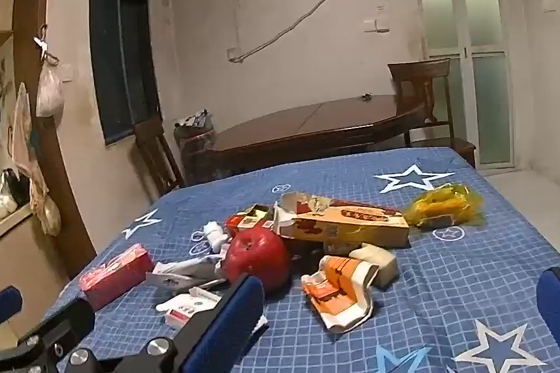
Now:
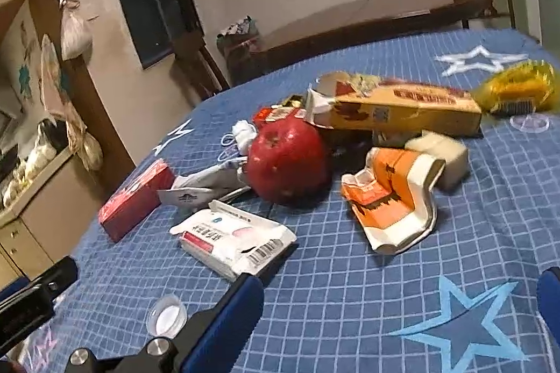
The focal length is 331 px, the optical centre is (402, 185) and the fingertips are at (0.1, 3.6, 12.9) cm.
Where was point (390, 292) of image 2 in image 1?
[341, 358]
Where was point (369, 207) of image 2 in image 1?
[323, 299]
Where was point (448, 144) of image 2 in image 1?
[382, 253]
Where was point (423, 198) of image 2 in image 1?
[363, 293]
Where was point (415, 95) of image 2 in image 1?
[358, 214]
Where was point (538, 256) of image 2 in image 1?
[448, 330]
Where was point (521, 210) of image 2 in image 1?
[437, 300]
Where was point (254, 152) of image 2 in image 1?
[231, 253]
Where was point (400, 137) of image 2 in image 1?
[346, 247]
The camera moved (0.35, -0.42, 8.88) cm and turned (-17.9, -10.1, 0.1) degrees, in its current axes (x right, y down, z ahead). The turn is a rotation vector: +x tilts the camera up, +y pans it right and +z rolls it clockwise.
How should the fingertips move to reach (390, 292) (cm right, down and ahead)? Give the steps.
Same point in image 1: (341, 358)
Lens distortion: too large to triangulate
Depth ~ 19.5 cm
Right of the camera ~ -0.7 cm
Down from the camera ~ 6.5 cm
Offset = (right, down, depth) - fingertips = (-0.7, 6.5, 19.5) - (0.1, 3.6, 12.9) = (-0.8, 2.9, 6.6) cm
Between the fingers? no
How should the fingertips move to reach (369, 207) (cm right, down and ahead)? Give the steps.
Same point in image 1: (323, 299)
Lens distortion: too large to triangulate
Depth ~ 25.0 cm
Right of the camera = (x - centre x) * depth / focal length = (369 - 402) * 25.0 / 331 = -2.5 cm
Down from the camera = (y - centre y) * depth / focal length = (207 - 185) * 25.0 / 331 = 1.7 cm
Offset = (right, down, depth) - fingertips = (-2.5, 1.7, 25.0) - (0.1, 3.6, 12.9) = (-2.6, -1.9, 12.1) cm
Between the fingers? no
